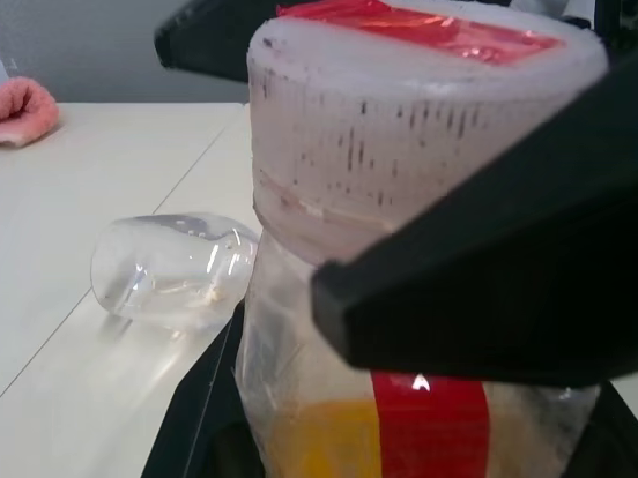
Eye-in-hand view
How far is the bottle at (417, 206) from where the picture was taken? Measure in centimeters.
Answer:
5.5 cm
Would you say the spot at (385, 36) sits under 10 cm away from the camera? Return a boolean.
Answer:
True
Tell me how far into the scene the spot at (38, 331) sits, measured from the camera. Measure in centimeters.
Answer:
27.7 cm
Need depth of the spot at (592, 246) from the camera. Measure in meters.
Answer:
0.041 m
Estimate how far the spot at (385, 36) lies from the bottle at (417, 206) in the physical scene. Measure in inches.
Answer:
0.9 in
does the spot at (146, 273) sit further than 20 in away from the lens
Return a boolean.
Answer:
False
